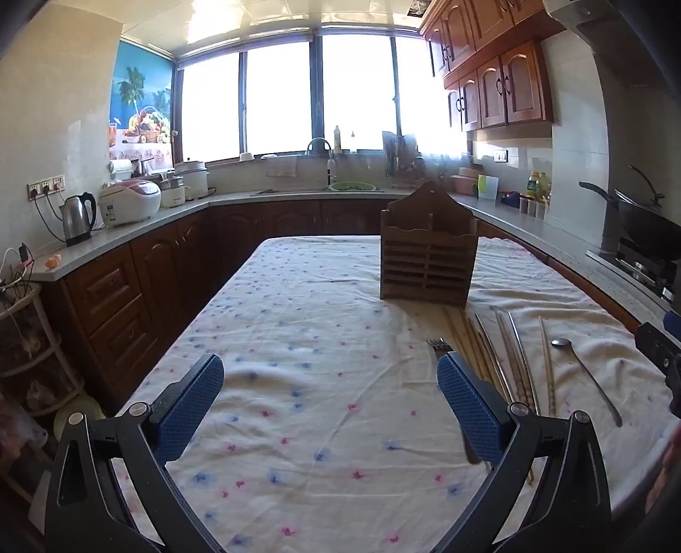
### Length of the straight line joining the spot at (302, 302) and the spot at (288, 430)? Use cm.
23

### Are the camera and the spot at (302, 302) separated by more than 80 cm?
nope

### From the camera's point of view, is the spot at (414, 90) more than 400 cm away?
nope

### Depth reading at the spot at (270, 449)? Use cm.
18

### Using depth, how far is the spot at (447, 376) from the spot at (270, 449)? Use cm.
16

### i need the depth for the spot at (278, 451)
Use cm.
18

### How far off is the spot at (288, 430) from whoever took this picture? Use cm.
20

